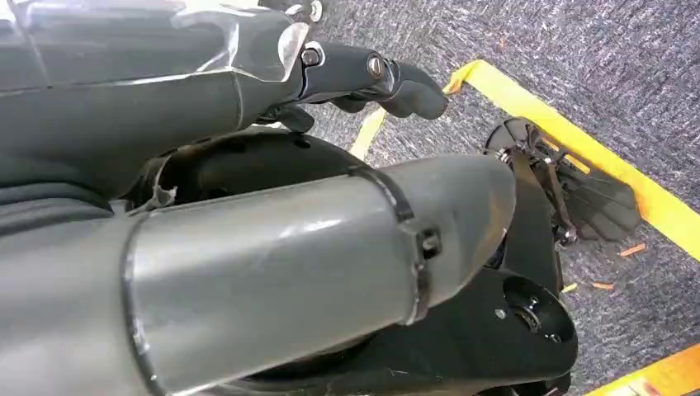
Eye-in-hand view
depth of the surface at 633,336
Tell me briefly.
Roughly 544 millimetres.
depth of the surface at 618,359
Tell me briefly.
Roughly 570 millimetres.
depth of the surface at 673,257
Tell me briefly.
Roughly 487 millimetres.
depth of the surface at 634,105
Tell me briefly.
Roughly 506 millimetres.
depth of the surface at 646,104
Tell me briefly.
Roughly 497 millimetres.
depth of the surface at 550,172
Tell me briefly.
Roughly 494 millimetres.
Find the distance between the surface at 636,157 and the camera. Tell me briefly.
The surface at 636,157 sits about 519 millimetres away.
